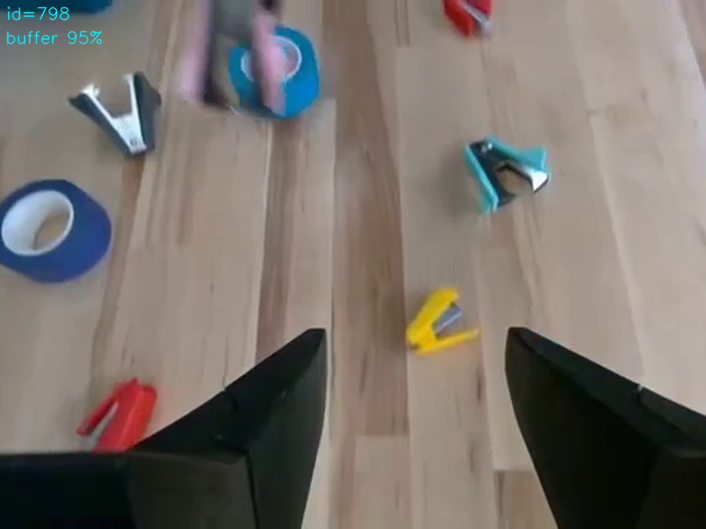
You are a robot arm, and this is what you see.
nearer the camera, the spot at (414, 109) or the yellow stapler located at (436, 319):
the yellow stapler located at (436, 319)
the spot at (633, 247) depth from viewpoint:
28.9 centimeters
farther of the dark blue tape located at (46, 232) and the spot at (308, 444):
the dark blue tape located at (46, 232)
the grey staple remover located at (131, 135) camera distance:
33.1 centimeters
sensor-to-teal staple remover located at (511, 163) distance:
29.9 centimeters
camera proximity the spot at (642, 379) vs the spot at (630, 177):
the spot at (642, 379)
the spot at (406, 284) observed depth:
29.3 centimeters
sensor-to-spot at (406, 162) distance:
32.4 centimeters
